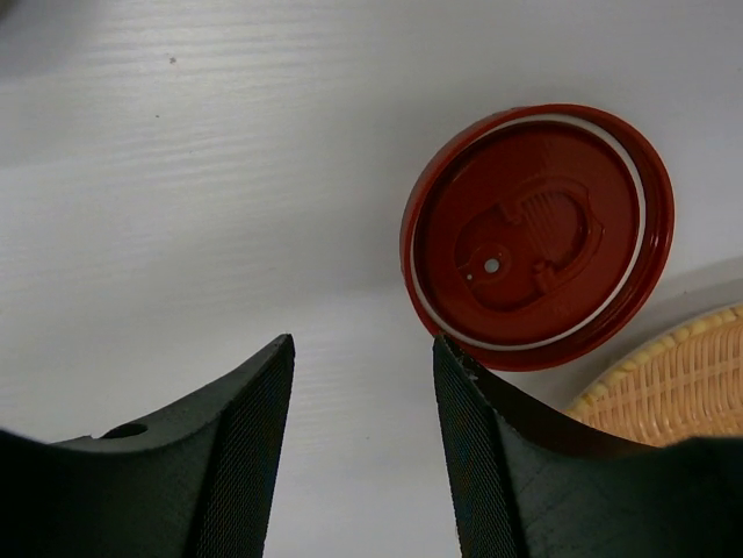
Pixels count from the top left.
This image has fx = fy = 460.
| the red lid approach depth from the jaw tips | 6.4cm |
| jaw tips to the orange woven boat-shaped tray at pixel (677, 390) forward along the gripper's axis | 2.9cm |
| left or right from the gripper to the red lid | right |
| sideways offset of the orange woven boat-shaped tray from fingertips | right: 16.6cm |
